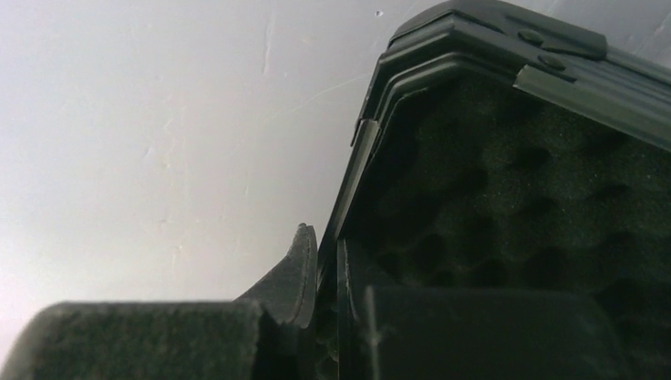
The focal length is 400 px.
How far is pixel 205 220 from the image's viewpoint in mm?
298

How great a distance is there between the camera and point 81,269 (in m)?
0.331

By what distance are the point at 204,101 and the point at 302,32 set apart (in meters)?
0.065

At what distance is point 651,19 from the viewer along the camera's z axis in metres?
0.207

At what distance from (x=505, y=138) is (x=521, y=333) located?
8.8 centimetres

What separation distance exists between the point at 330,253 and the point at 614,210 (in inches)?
3.50

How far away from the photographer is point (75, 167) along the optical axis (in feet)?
0.760

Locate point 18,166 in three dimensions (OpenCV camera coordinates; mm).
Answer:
(-183, -13, 226)

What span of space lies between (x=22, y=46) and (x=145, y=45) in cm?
5.0

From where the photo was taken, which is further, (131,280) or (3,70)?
(131,280)

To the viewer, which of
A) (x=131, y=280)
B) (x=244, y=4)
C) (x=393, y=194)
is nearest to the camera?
(x=393, y=194)

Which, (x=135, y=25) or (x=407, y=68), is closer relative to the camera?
(x=407, y=68)

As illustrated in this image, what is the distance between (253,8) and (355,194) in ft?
0.341

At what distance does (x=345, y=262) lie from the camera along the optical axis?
105mm

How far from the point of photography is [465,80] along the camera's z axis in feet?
0.319

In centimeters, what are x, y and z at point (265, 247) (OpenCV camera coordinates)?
(-6.1, 5.1, 34.8)

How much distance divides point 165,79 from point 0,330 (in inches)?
15.66

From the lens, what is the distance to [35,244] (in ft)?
0.955

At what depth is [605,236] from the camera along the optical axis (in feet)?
0.416

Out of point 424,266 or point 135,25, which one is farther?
point 135,25

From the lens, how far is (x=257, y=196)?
283 millimetres

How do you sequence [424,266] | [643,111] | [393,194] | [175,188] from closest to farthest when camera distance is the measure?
[643,111], [393,194], [424,266], [175,188]

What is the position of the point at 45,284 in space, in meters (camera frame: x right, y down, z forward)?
(-0.254, 0.082, 0.343)
